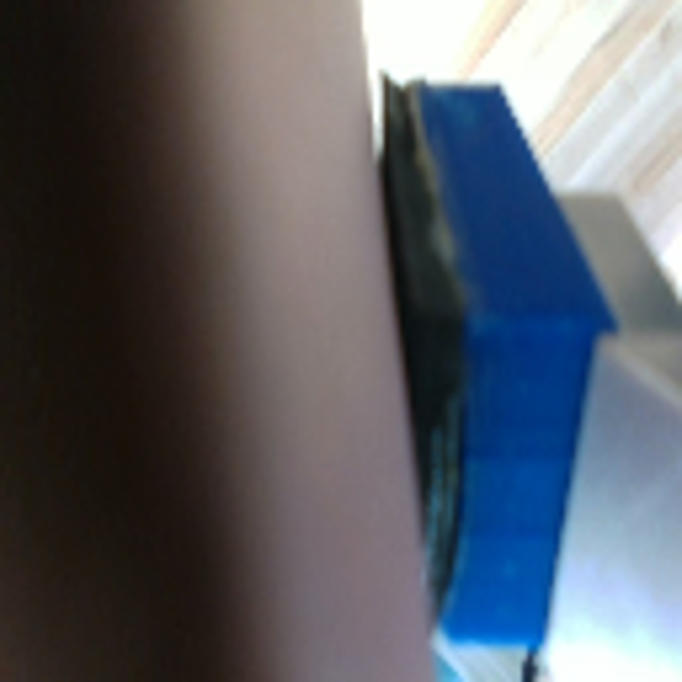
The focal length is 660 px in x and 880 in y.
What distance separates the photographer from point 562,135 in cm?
65.4

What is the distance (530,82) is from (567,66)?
35 millimetres

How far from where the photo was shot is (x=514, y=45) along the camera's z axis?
0.621 metres

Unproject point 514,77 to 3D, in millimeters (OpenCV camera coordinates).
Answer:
(164, -187, 632)

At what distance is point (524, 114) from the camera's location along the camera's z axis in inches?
25.40

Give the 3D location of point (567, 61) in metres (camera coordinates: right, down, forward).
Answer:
(0.213, -0.196, 0.626)

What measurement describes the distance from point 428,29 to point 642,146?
22.9cm

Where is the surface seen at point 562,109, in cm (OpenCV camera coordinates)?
(21.4, -16.7, 64.4)

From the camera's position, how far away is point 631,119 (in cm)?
64.2

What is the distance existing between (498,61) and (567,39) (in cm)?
6.4

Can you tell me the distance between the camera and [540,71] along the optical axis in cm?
63.0

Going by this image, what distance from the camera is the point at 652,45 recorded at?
0.617 m

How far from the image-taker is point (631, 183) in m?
0.669

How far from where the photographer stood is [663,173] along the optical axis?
663 millimetres

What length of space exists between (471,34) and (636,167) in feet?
0.648

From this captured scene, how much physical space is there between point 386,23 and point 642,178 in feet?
0.928

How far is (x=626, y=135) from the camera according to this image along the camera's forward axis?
2.131ft
